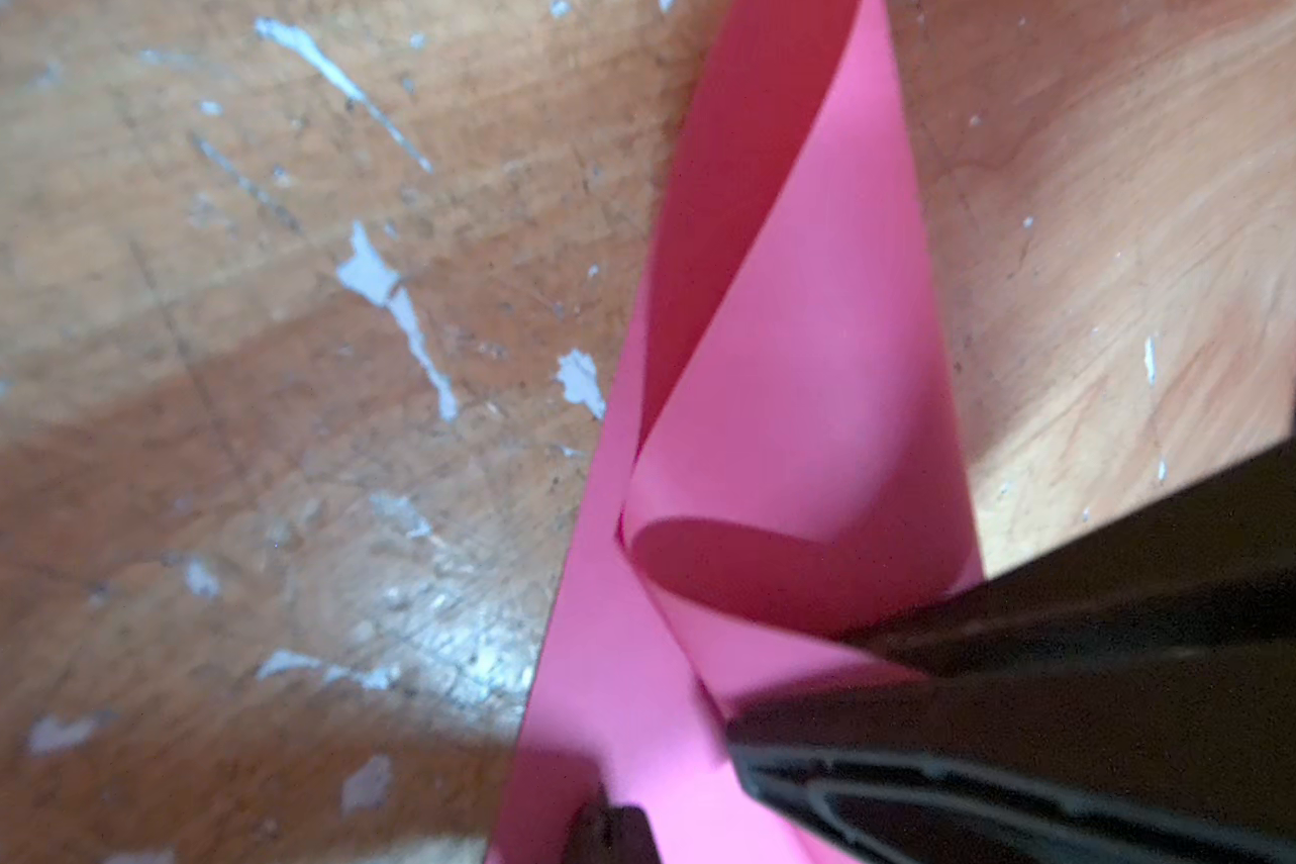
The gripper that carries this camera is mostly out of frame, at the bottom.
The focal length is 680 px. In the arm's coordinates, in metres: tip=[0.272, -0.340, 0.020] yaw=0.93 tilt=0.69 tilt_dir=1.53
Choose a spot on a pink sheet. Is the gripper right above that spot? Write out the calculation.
Pink sheet: at (701, 528)
Spot straight below the gripper: (587, 827)
Offset right in the image ≈ 0.017 m
Offset up in the image ≈ 0.040 m
Image right, in the arm's axes = (cos(yaw), sin(yaw)) = (cos(0.93), sin(0.93)) = (0.598, 0.802)
Image up, in the arm's axes = (-sin(yaw), cos(yaw)) = (-0.802, 0.598)
Move = offset right · image right + offset up · image up = 0.017 · (0.598, 0.802) + 0.040 · (-0.802, 0.598) = (-0.022, 0.038) m
New position = tip + move = (0.272, -0.340) + (-0.022, 0.038) = (0.250, -0.302) m
Length of the move = √((-0.022)² + 0.038²) = 0.044 m
Lined up (within 0.02 m)? 0.044 ≥ 0.02, so no
